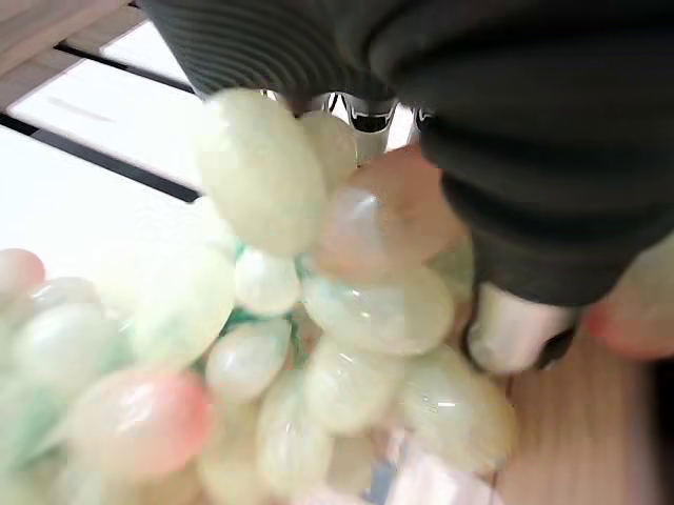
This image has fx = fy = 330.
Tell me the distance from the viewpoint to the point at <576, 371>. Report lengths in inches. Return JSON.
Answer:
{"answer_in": 4}
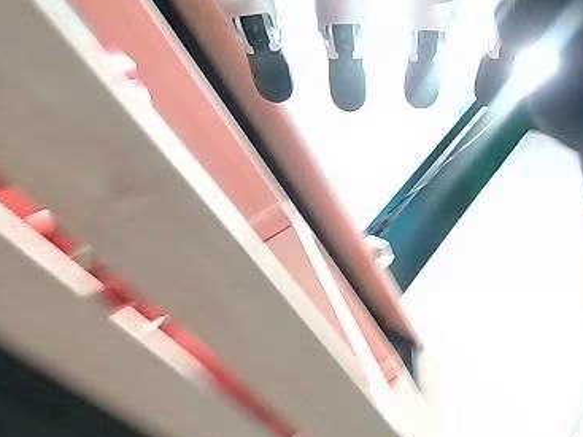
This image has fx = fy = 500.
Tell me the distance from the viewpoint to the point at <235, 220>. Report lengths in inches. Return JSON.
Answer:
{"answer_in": 3}
